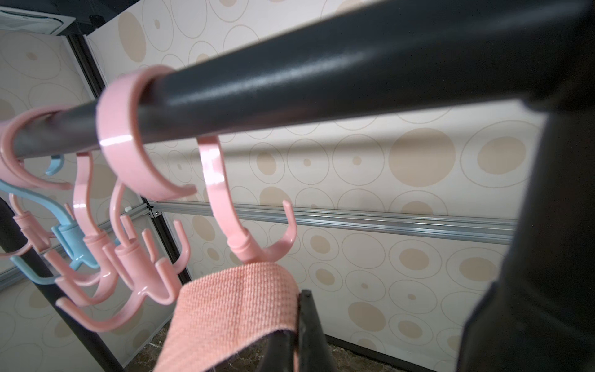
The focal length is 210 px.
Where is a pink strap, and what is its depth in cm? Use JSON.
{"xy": [238, 304], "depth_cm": 8.6}
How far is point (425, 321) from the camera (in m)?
0.520
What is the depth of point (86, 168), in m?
0.141
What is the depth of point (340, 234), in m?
0.522
